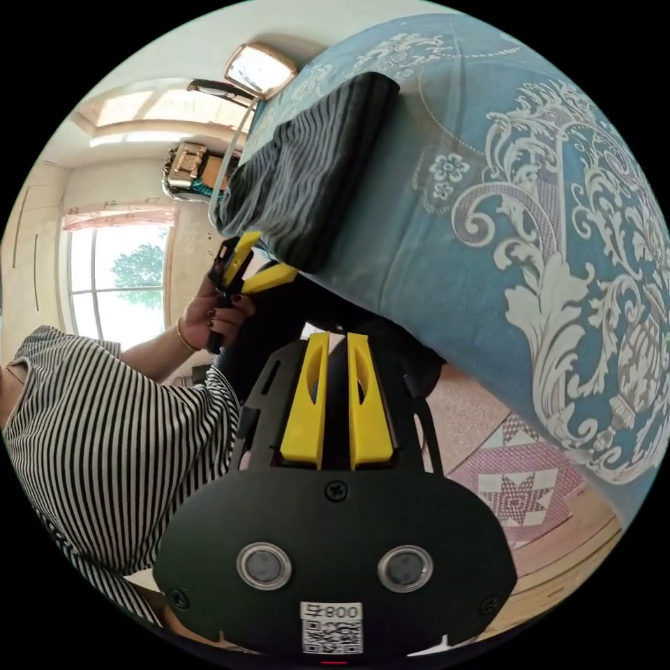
**Question:** Which one is closer up, pixel (368,184) or pixel (177,350)?
**Answer:** Pixel (368,184) is closest.

**Question:** How far from the camera would you say pixel (410,493) is?
**Answer:** About 4.2 cm from the camera.

**Question:** How far away from the viewer does pixel (440,328) sit?
**Answer:** It's roughly 14.9 cm from the lens.

**Question:** depth of pixel (433,188)
**Answer:** That's 13.6 cm.

**Question:** Camera-wise, pixel (278,419) or pixel (319,188), which is closer?
**Answer:** The closer one is pixel (278,419).

**Question:** Calculate the distance from pixel (440,328) to pixel (278,419).
**Answer:** The distance is about 14.1 cm.

**Question:** how far is it pixel (319,188) to pixel (177,350)
**Answer:** Just about 33.5 cm.

